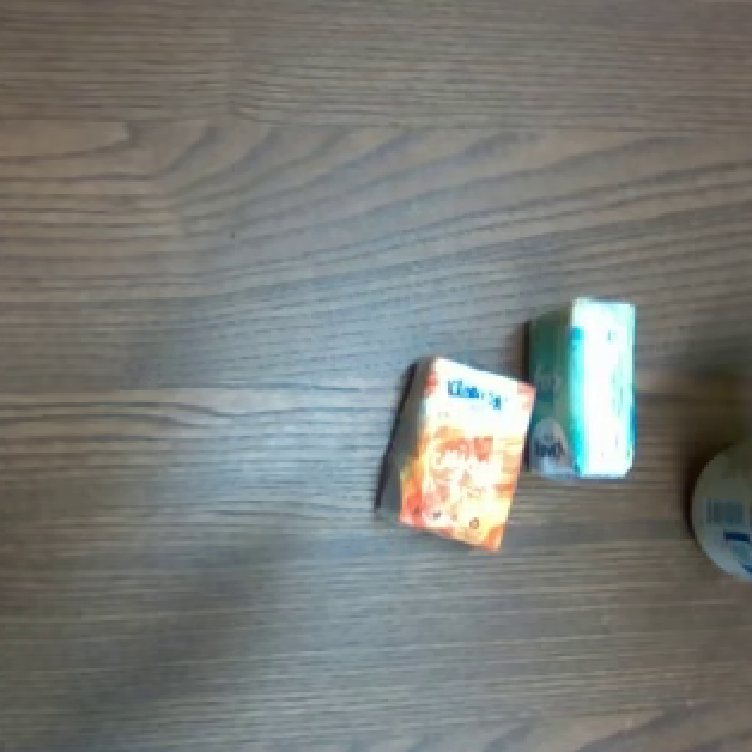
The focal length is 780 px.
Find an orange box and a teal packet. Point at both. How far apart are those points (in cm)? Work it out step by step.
Orange box: at (458, 446), depth: about 33.5 cm
Teal packet: at (580, 336), depth: about 32.3 cm
Gap in the image plane: about 6.7 cm
Depth gap = 33.5 - 32.3 = 1.2 cm
Total distance = sqrt(gap in the image plane^2 + depth gap^2) = sqrt(6.7^2 + 1.2^2) = 6.8 cm
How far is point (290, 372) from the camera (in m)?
0.355
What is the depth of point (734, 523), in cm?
34.0
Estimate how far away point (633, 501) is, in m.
0.375
